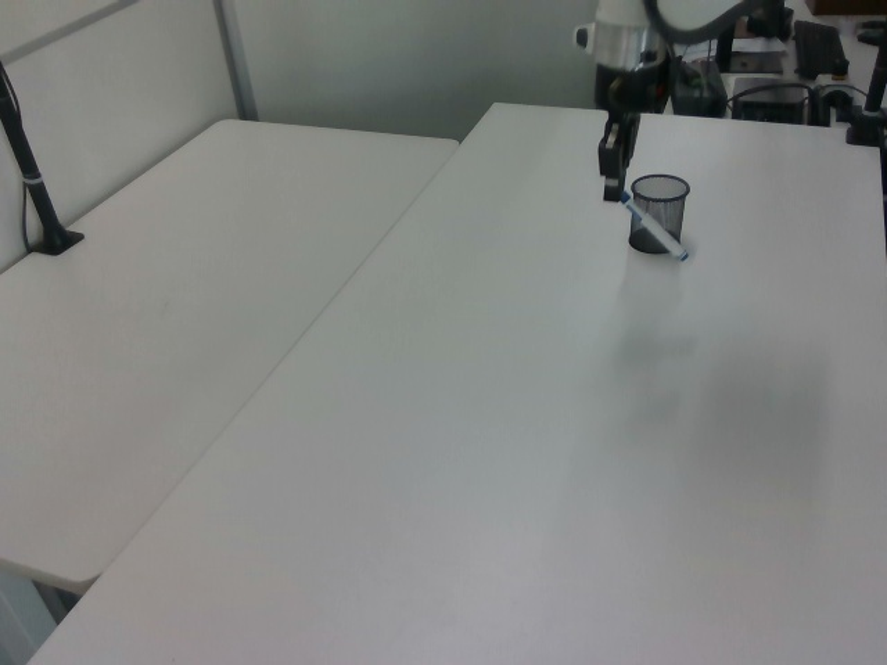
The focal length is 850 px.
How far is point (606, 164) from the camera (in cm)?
106.2
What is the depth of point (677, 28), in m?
0.874
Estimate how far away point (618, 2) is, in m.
0.971
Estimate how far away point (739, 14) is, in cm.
85.2
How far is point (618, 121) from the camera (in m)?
1.041
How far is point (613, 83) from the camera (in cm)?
102.2
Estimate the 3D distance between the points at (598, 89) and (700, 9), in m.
0.208
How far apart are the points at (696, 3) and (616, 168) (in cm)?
24.9
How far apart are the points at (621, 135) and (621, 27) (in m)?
0.129
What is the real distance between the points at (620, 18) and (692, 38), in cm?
12.5
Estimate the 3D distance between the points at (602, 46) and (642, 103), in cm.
8.5
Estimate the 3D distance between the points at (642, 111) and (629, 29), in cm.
10.4
